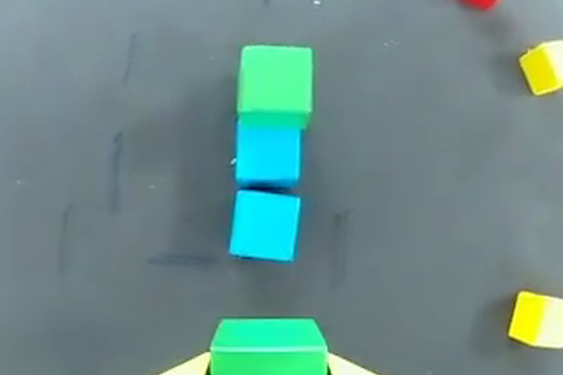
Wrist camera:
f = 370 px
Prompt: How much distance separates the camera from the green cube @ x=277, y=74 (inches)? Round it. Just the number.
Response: 6

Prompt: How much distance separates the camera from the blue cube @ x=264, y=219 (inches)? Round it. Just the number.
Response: 7

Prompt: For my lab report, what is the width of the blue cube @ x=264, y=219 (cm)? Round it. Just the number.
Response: 3

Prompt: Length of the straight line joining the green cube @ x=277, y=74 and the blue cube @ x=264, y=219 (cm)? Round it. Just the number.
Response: 7

